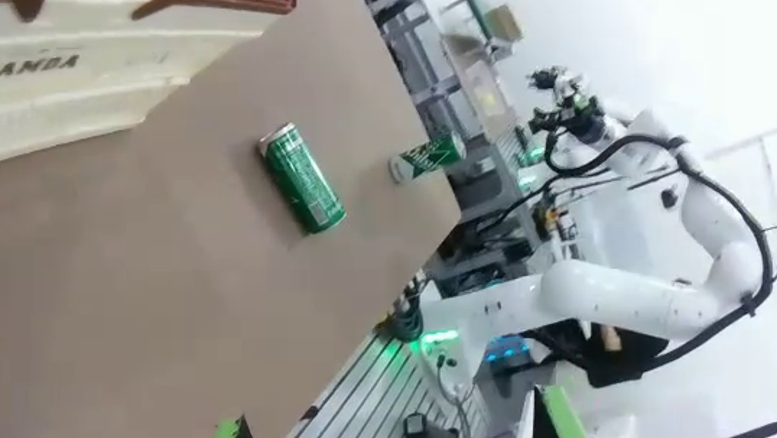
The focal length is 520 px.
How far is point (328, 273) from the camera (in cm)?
74.8
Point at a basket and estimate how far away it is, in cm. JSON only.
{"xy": [41, 64], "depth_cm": 23.6}
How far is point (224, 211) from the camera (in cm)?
59.9
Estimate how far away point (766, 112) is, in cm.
309.5
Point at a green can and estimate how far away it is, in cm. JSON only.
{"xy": [317, 205], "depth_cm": 64.9}
